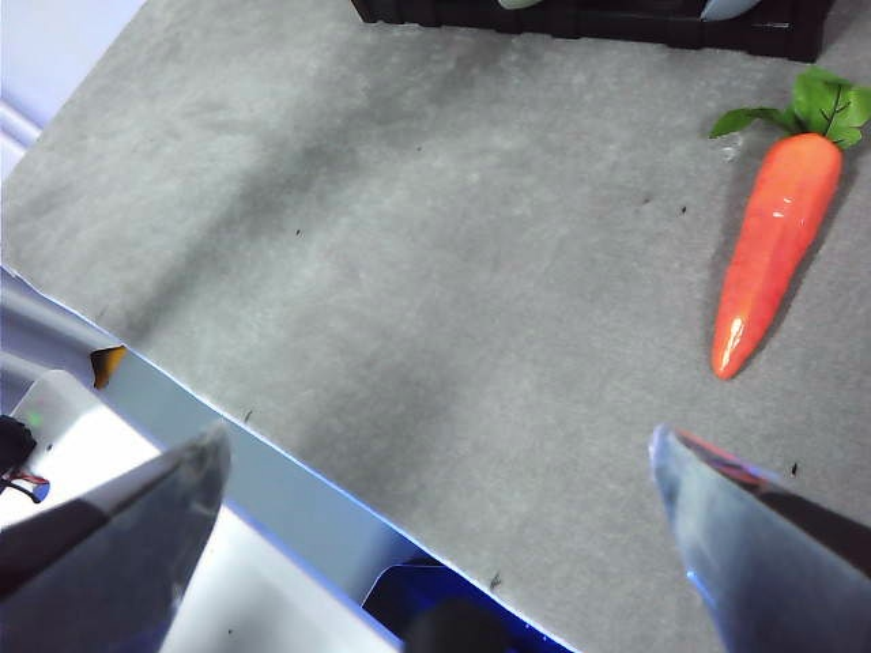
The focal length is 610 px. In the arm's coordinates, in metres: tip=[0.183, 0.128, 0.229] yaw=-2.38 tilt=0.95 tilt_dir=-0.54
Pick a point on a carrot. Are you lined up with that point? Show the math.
Carrot: pixel (826, 114)
Spot straight below the gripper: (594, 582)
Error right in the image ≈ 0.161 m
Error up in the image ≈ 0.233 m
Image right, in the arm's axes = (cos(yaw), sin(yaw)) = (cos(-2.38), sin(-2.38)) = (-0.724, -0.690)
Image up, in the arm's axes = (-sin(yaw), cos(yaw)) = (0.690, -0.724)
Move = error right * image right + error up * image up = 0.161 * (-0.724, -0.690) + 0.233 * (0.690, -0.724) = (0.044, -0.280) m
Goal = tip + move = (0.183, 0.128) + (0.044, -0.280) = (0.227, -0.152) m
Length of the move = sqrt(0.044^2 + (-0.280)^2) = 0.283 m
Lined up (within 0.02 m)? 0.283 >= 0.02, so no
